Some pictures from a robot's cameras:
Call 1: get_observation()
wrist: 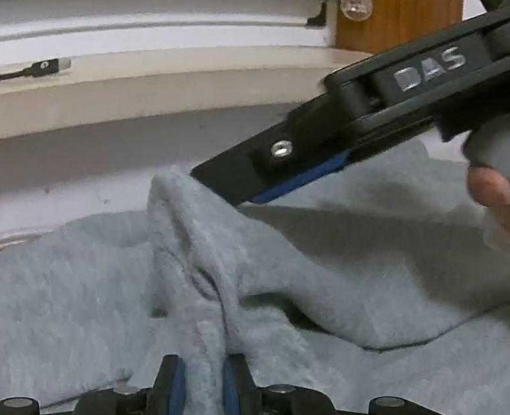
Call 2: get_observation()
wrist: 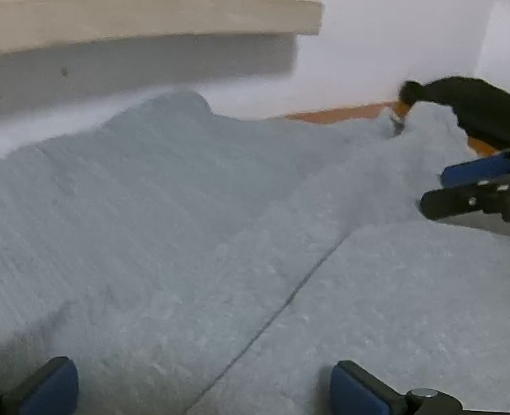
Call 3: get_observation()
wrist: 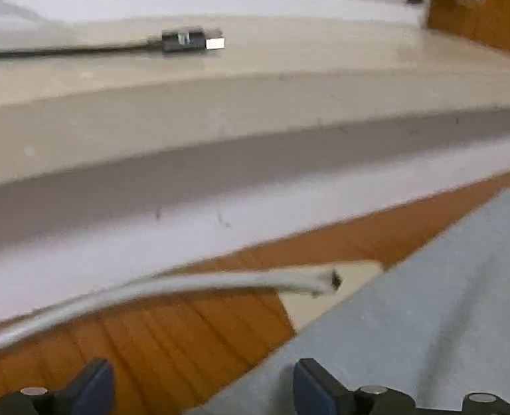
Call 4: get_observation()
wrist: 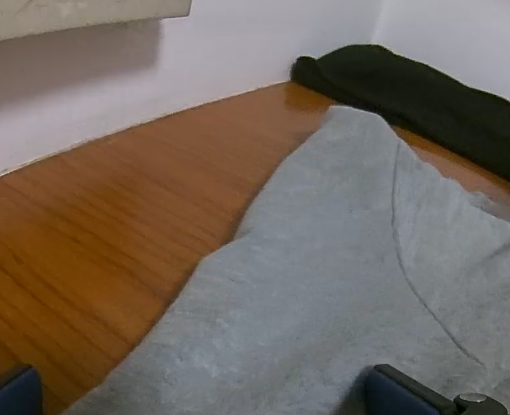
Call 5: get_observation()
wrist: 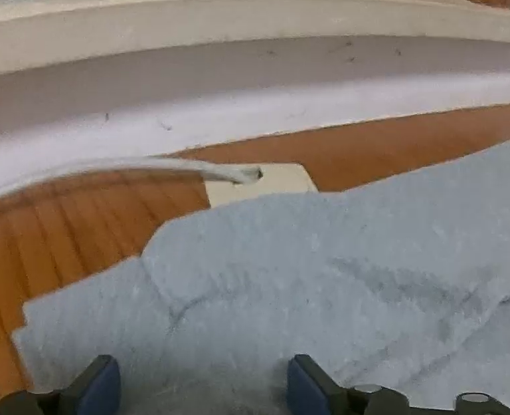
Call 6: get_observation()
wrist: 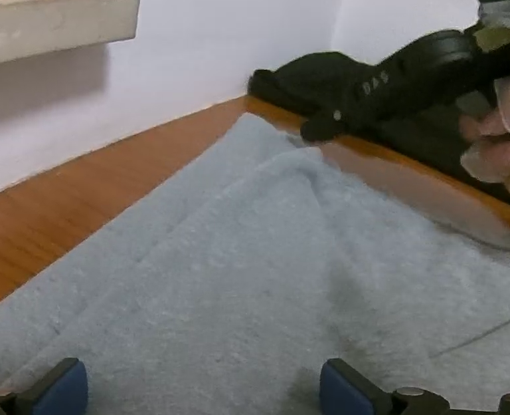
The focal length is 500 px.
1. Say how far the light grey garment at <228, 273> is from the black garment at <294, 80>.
34.4 cm
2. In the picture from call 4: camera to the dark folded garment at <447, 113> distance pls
50.6 cm
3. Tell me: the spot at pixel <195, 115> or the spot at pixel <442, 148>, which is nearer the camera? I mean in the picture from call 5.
the spot at pixel <195, 115>
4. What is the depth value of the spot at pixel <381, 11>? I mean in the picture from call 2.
49.5 cm
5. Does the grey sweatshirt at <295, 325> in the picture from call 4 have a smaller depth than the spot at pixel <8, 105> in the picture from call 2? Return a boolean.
true
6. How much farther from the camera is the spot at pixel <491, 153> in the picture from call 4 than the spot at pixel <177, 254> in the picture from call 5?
25.1 cm
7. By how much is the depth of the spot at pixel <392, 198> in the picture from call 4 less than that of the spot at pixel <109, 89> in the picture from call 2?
5.6 cm
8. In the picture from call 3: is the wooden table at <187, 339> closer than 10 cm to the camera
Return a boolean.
false
